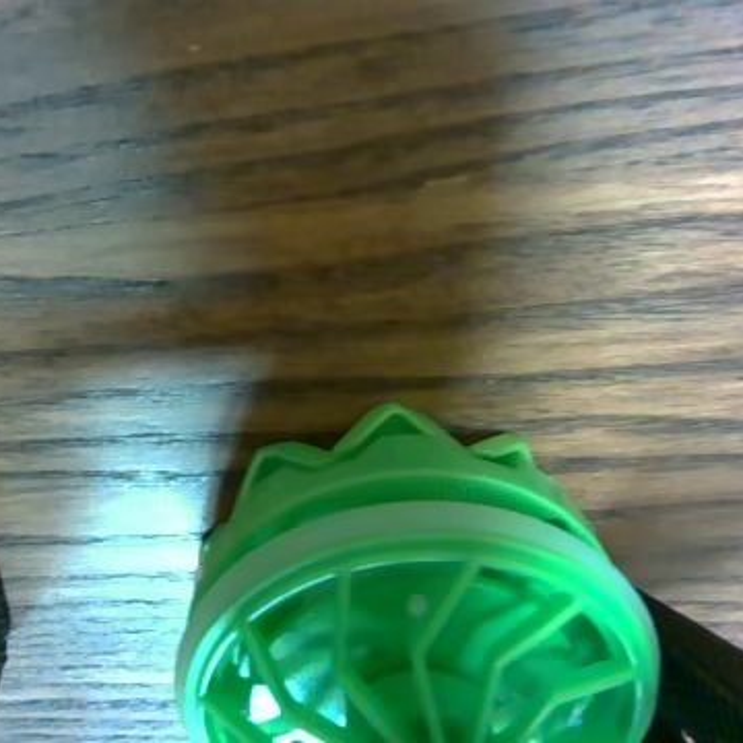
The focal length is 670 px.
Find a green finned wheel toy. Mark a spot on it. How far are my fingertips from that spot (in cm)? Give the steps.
Where the fingertips would meet: pixel (277, 614), depth: about 9.5 cm
Green finned wheel toy: pixel (420, 611), depth: about 7.1 cm
Forward = object depth - fingertip depth = 7.1 - 9.5 = -2.4 cm
Right of the fingertips: about 1.5 cm
Down from the fingertips: about -0.9 cm
Straight-line distance = sqrt(forward^2 + right^2 + down^2) = sqrt((-2.4)^2 + 1.5^2 + (-0.9)^2) = 3.0 cm
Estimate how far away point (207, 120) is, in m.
0.07
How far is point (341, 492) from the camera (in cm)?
7.5
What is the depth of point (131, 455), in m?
0.09
